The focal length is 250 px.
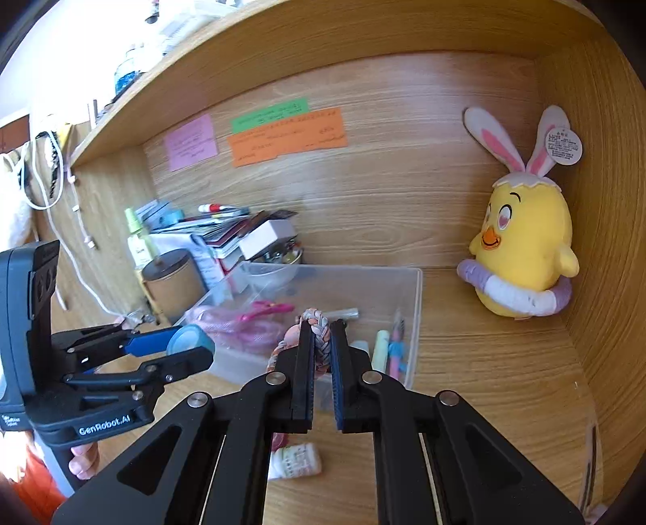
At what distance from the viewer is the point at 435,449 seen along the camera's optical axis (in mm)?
52

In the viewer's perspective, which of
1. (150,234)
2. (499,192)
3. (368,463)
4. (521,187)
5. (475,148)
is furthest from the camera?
(150,234)

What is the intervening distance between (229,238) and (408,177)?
30.1 centimetres

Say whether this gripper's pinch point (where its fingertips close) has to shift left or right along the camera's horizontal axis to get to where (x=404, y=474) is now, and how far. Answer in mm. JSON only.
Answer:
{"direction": "right", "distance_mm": 19}

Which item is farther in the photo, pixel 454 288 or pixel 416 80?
pixel 454 288

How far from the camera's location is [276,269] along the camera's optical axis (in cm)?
35.2

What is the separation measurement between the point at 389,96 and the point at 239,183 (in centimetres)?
30.0

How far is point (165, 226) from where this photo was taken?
458mm

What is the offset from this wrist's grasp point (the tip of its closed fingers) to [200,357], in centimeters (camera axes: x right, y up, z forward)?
(-8.2, -2.5, 2.2)

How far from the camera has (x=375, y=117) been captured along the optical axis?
30.4 cm

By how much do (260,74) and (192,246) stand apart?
11.11 inches

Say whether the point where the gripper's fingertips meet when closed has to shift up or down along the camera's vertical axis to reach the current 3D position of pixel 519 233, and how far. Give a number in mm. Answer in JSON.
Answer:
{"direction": "up", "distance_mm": 72}

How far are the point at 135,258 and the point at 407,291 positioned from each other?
473 millimetres

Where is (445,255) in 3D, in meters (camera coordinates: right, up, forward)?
(0.213, 0.020, 0.377)

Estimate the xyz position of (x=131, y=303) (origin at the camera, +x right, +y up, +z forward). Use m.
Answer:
(-0.421, -0.081, 0.443)

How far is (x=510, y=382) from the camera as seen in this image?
0.180 metres

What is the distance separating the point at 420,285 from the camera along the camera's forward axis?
24.4 centimetres

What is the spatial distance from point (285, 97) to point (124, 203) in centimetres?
40.9

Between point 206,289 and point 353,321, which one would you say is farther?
point 206,289

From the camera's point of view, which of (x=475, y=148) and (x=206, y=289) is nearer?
(x=475, y=148)

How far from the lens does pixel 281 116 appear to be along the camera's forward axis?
34.0cm

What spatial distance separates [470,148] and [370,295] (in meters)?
0.257

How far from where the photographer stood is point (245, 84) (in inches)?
11.04

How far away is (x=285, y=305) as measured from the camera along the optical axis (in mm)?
354

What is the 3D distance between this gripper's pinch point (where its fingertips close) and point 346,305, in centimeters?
21.5

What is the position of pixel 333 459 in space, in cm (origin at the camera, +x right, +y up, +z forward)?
(1.3, -16.6, 17.0)

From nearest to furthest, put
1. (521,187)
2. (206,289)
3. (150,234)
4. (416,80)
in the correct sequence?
(521,187) < (416,80) < (150,234) < (206,289)
